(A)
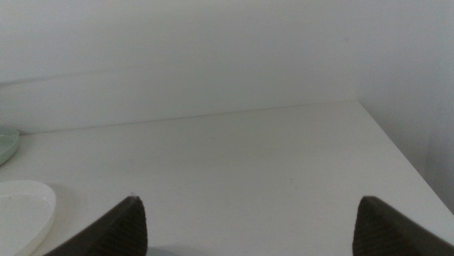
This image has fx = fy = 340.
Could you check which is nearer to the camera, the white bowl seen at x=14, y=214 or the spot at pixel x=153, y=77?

the white bowl seen at x=14, y=214

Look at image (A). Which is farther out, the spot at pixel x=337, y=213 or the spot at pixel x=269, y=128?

the spot at pixel x=269, y=128

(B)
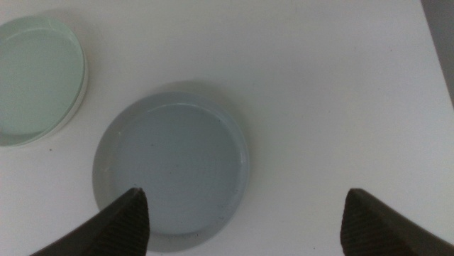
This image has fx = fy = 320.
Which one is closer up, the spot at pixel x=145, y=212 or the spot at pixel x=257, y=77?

the spot at pixel x=145, y=212

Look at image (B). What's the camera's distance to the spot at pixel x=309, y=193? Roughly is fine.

about 35 centimetres

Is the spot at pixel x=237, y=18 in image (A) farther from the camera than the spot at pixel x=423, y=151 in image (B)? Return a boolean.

true

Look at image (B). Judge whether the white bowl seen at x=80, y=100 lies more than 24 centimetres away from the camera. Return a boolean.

true

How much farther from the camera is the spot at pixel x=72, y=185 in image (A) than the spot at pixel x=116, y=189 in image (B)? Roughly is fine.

10 centimetres

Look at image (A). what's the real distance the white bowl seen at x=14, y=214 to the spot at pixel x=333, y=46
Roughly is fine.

about 54 centimetres

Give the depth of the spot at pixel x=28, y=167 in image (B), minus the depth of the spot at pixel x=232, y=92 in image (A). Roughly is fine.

-22 centimetres

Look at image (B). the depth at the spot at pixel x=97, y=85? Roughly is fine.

about 43 centimetres

